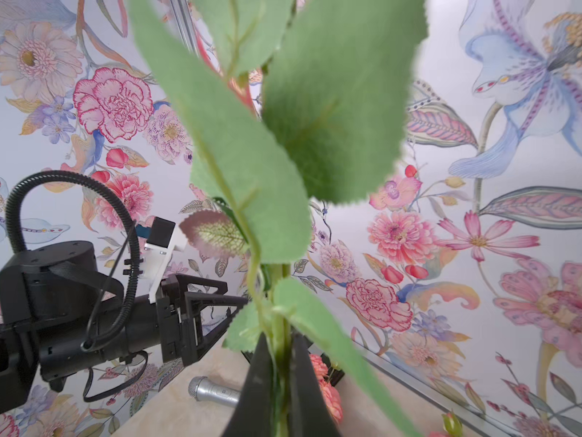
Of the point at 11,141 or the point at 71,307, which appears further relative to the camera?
the point at 11,141

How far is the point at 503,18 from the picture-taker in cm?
26.6

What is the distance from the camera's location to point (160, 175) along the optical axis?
0.64m

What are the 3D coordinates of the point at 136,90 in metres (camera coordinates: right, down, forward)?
(-0.385, -0.297, 0.575)

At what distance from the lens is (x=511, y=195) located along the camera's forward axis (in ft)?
1.08

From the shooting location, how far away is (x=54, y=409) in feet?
1.83

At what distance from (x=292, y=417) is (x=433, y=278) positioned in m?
0.46

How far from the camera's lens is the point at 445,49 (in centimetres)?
30.9

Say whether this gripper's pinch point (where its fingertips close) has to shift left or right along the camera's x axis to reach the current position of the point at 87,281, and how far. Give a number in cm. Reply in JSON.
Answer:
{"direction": "left", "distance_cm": 18.8}

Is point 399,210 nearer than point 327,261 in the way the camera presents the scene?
Yes

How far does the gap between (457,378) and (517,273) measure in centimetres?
26.4

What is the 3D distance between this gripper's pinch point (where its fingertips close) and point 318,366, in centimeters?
51.2

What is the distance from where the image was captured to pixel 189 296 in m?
0.27

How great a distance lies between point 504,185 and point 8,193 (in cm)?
84.2

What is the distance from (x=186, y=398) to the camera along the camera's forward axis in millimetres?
641

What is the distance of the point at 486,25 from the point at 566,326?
1.217ft

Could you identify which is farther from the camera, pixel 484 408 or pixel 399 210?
pixel 484 408

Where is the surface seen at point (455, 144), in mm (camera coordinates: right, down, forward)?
(224, -95, 345)

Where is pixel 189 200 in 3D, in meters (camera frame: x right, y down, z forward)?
(-0.302, -0.052, 0.704)

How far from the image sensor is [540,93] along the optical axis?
27.3 centimetres

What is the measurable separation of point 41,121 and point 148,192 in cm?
24.1

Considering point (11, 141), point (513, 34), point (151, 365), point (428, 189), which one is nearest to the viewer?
point (513, 34)

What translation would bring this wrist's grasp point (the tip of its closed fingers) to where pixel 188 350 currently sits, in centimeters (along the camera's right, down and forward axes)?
(-10.3, 8.1, 15.6)

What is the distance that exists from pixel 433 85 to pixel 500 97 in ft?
0.24

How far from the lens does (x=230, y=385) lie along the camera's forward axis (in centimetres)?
65.1

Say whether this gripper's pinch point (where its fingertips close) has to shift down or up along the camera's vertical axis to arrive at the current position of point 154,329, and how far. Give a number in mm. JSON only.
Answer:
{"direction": "down", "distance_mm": 65}

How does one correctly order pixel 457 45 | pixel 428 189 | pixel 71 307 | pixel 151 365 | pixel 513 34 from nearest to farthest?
pixel 71 307
pixel 513 34
pixel 457 45
pixel 428 189
pixel 151 365
